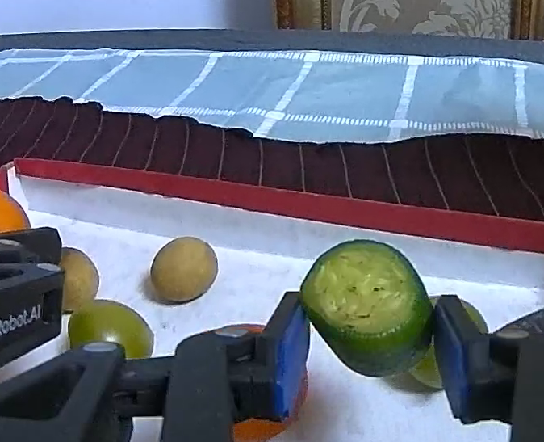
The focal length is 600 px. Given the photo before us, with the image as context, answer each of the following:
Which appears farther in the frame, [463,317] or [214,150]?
[214,150]

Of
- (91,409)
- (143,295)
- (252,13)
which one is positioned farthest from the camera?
(252,13)

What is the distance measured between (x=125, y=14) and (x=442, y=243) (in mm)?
798

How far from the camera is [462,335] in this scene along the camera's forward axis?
4.19 inches

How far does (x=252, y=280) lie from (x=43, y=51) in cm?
48.6

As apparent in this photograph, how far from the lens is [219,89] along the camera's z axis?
49.1 cm

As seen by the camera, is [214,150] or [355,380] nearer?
[355,380]

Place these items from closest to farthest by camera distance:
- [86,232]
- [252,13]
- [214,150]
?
[86,232] → [214,150] → [252,13]

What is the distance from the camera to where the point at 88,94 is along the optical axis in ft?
1.652

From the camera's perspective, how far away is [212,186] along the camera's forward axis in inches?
11.48

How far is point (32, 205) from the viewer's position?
0.337 metres

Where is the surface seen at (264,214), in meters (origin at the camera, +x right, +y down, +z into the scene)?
(-0.004, -0.003, 0.286)

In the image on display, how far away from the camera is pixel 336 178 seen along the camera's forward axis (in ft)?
1.142

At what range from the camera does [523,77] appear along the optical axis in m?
0.447

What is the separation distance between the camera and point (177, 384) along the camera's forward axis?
0.278ft

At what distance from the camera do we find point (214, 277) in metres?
0.266

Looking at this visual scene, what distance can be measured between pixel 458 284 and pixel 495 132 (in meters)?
0.138

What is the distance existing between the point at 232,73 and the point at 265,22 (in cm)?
44.0

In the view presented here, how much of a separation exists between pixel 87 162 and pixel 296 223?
0.587 ft

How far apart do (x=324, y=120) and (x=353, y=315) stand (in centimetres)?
30.9

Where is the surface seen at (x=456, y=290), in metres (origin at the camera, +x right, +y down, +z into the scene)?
(0.081, 0.032, 0.258)

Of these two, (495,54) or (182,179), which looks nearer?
(182,179)

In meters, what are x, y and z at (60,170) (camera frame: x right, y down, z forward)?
(-0.118, -0.026, 0.318)
